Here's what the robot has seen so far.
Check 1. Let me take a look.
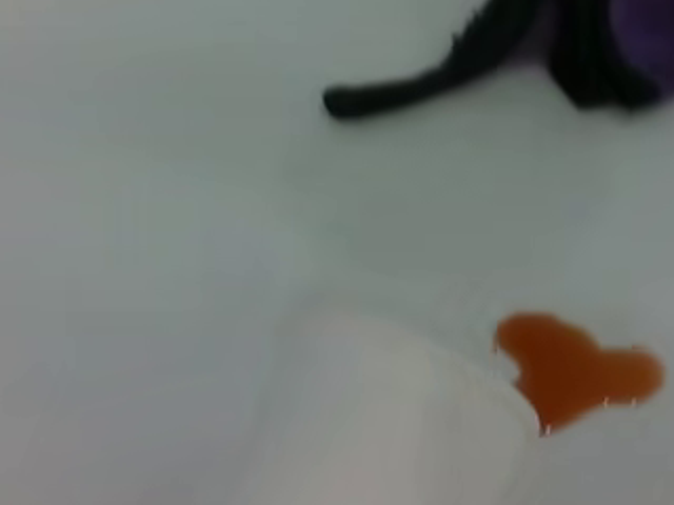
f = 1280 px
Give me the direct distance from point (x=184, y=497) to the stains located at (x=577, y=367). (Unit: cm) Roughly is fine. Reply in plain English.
Around 12 cm.
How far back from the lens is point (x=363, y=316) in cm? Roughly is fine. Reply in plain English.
I'd estimate 41 cm.
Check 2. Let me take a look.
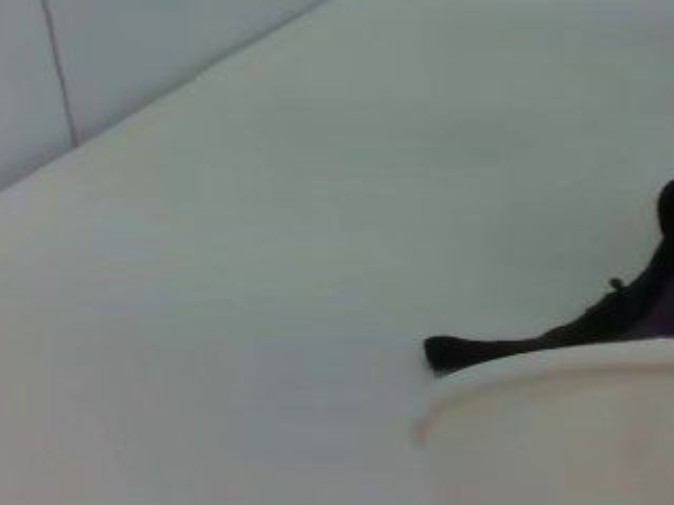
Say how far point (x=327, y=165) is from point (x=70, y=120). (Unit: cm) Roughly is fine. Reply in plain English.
They're about 13 cm apart.
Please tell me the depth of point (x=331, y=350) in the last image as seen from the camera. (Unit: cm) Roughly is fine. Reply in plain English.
Roughly 41 cm.
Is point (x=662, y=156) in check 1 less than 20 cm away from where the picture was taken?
nope
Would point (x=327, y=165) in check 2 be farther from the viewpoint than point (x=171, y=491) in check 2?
yep
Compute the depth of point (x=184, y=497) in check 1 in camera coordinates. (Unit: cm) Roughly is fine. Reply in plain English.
Somewhere near 37 cm.
